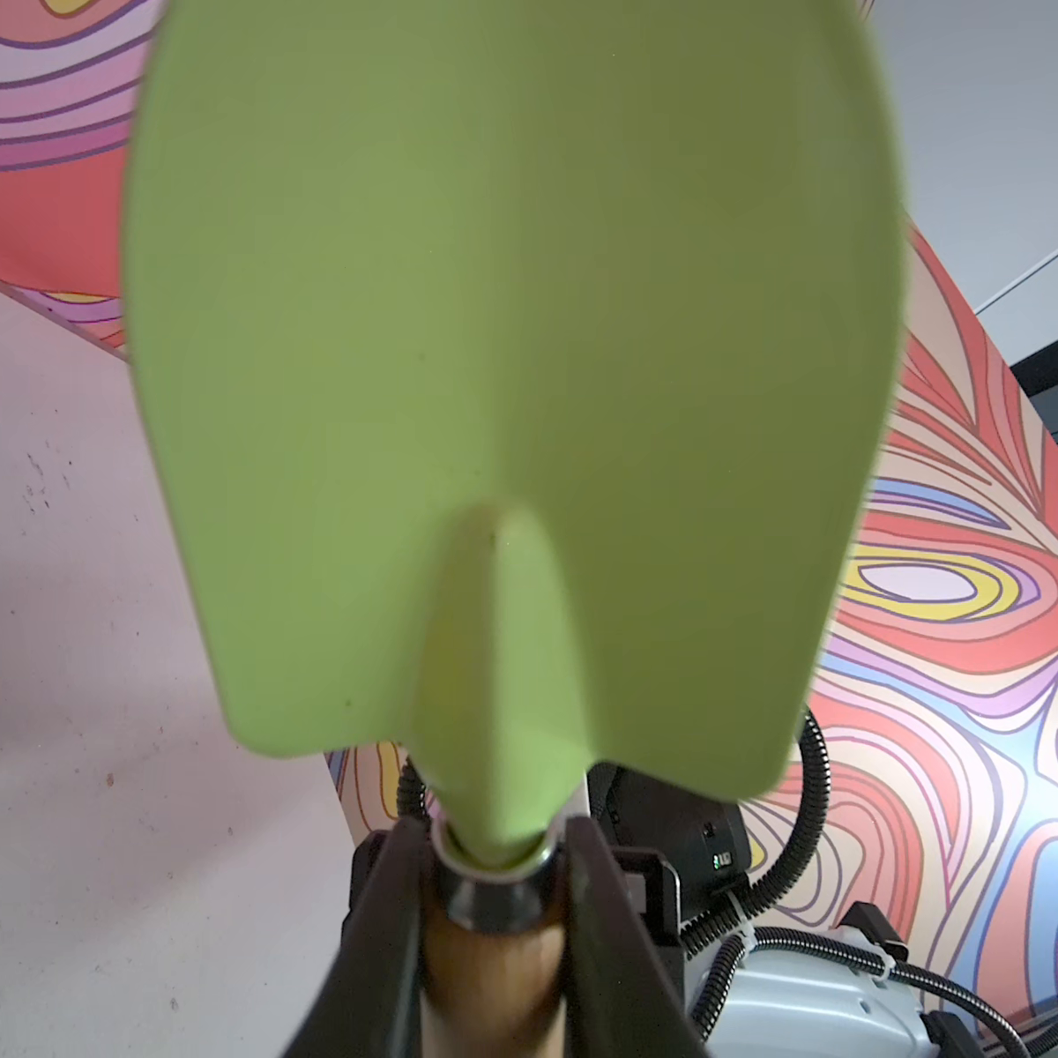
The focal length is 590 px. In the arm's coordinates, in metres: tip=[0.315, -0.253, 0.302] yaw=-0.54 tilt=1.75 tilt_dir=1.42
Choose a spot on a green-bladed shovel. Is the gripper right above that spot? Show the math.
Green-bladed shovel: at (504, 365)
Spot straight below the gripper: left of the picture
Offset right in the picture ≈ -0.058 m, ignoring height (the point only appears right of the landing spot because of the viewpoint)
Offset up in the picture ≈ -0.039 m
Picture right, in the arm's axes = (cos(yaw), sin(yaw)) = (cos(-0.54), sin(-0.54)) = (0.858, -0.514)
Picture up, in the arm's axes = (-sin(yaw), cos(yaw)) = (0.514, 0.858)
Move = offset right · picture right + offset up · picture up = -0.058 · (0.858, -0.514) + (-0.039) · (0.514, 0.858) = (-0.070, -0.004) m
Goal = tip + move = (0.315, -0.253) + (-0.070, -0.004) = (0.245, -0.257) m
Distance to move = √((-0.070)² + (-0.004)²) = 0.070 m
Lined up (within 0.02 m)? 0.070 ≥ 0.02, so no
